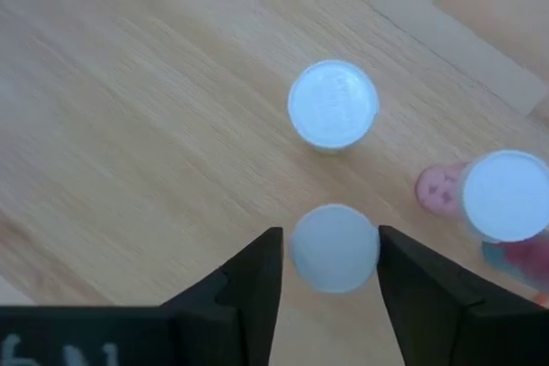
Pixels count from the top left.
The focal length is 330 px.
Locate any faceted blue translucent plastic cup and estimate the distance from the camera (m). Not in frame
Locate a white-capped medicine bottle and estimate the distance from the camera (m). (333, 247), 0.095 m
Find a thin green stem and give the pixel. Can't see any thin green stem
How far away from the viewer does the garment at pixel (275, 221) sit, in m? Not visible
